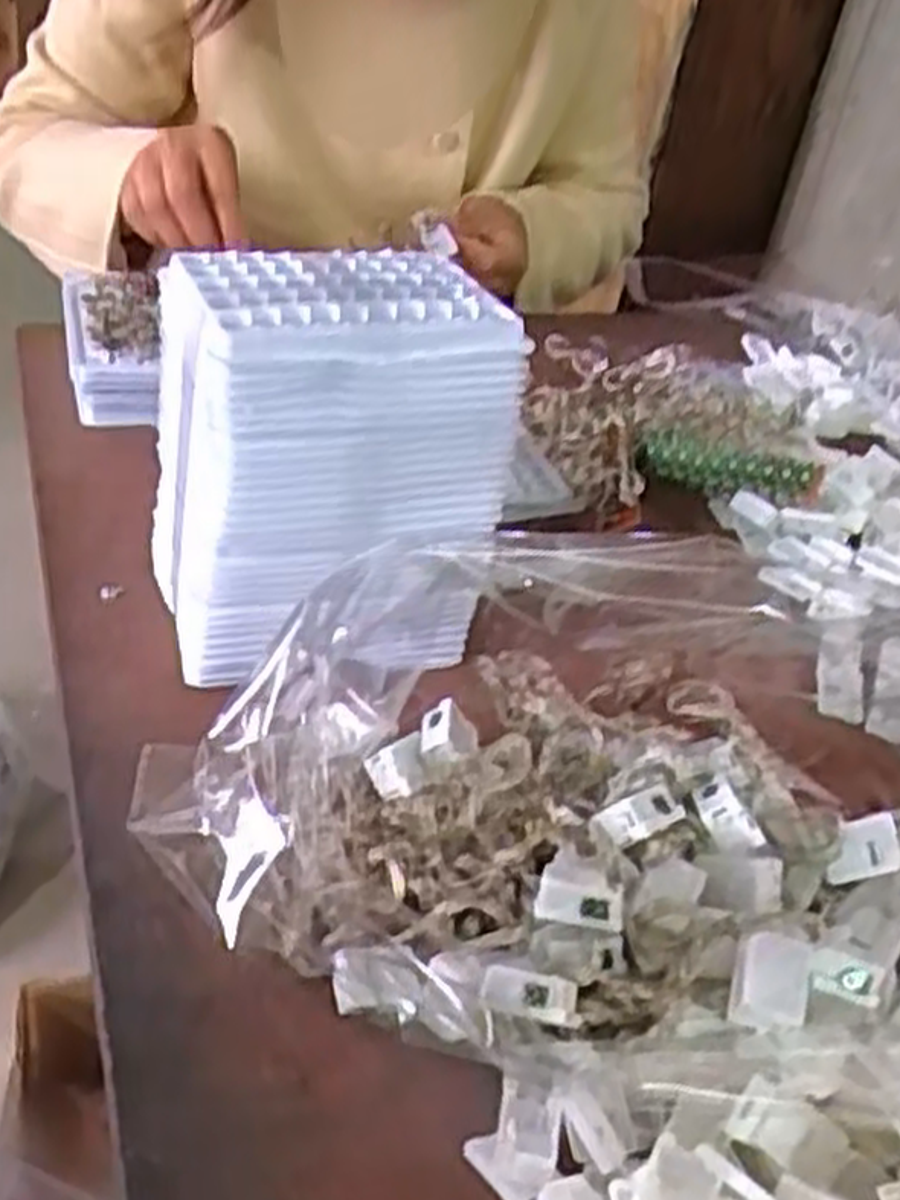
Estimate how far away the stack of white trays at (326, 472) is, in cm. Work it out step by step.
Edges: (238, 251), (238, 685)
Actual span ~ 18.9 cm
Span in the image = 685 - 251 = 434 px
Focal length ~ 1220 px
Distance from the camera = focal length * actual span / span in the image = 1220 * 18.9 / 434 = 53.1 cm
